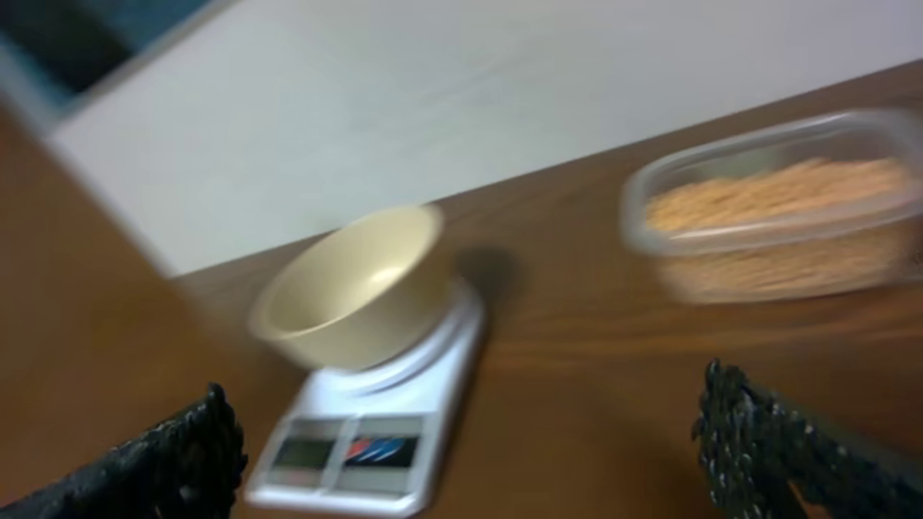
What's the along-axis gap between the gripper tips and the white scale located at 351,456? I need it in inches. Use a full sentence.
Moving straight along its axis, the tool tip reaches the level of the white scale located at 351,456 after 6.6 in.
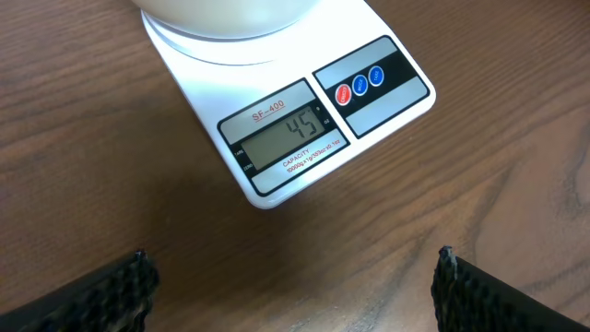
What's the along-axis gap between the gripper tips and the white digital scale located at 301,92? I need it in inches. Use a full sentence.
Moving straight along its axis, the tool tip reaches the level of the white digital scale located at 301,92 after 5.0 in.
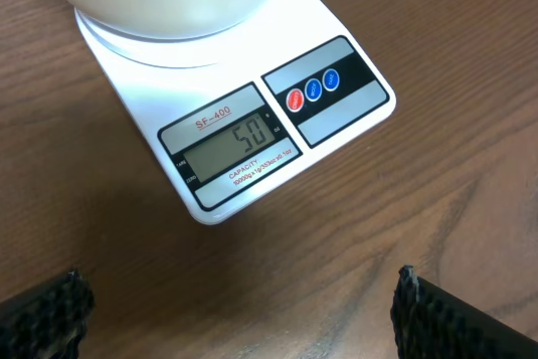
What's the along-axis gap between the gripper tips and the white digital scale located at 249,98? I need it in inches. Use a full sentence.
Moving straight along its axis, the tool tip reaches the level of the white digital scale located at 249,98 after 5.0 in.
